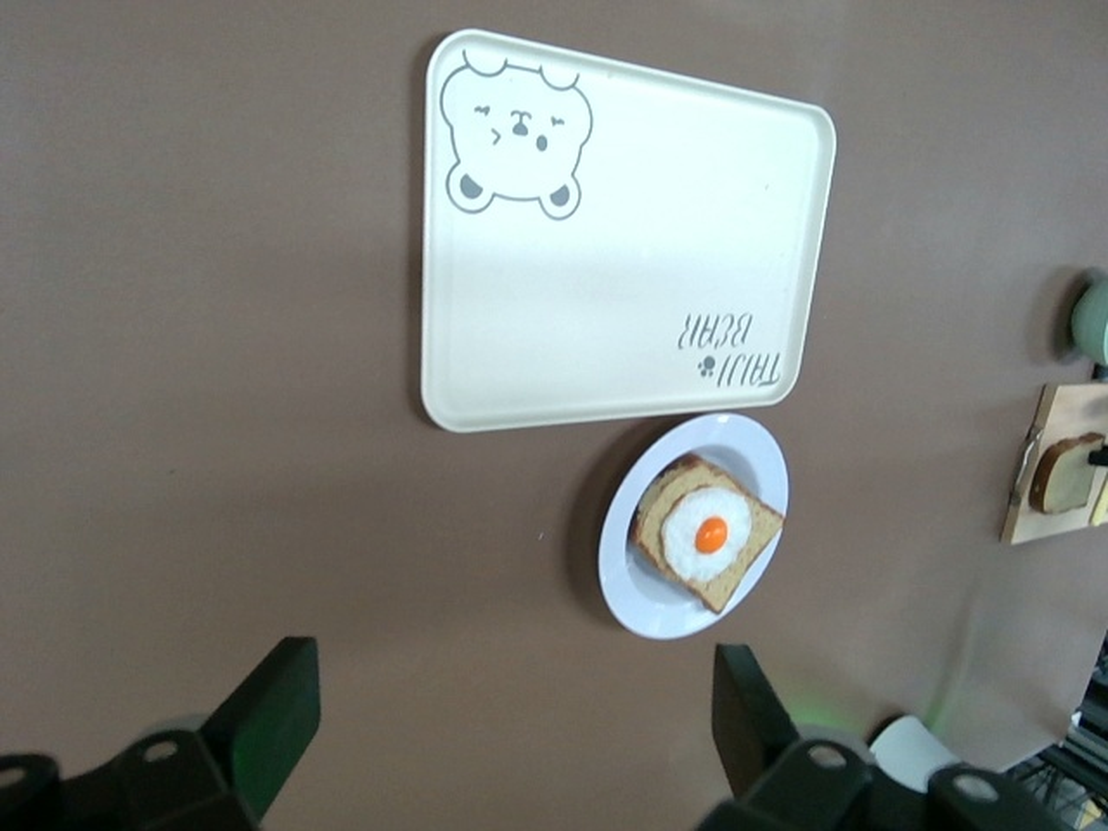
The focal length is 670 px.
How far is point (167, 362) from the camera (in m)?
0.397
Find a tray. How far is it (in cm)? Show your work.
Pixel: (625, 215)
Opposite edges: (624, 416), (631, 66)
Size in pixels = sqrt((631 - 624)^2 + (416 - 66)^2) = 350 px
Physical size: about 26.8 cm
Depth = focal length * physical size / size in pixels = 670 * 26.8 / 350 = 51.3 cm
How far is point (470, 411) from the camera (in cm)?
50.0
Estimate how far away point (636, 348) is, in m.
0.560
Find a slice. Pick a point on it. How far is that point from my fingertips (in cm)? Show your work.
Where the fingertips would meet: at (517, 676), depth: about 16.4 cm
Slice: at (689, 485), depth: about 59.0 cm
Ahead = object depth - fingertip depth = 59.0 - 16.4 = 42.6 cm
Right of the fingertips: about 12.5 cm
Down from the fingertips: about -0.7 cm
Distance = sqrt(ahead^2 + right^2 + down^2) = sqrt(42.6^2 + 12.5^2 + (-0.7)^2) = 44.4 cm
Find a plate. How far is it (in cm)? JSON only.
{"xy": [648, 605], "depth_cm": 61.4}
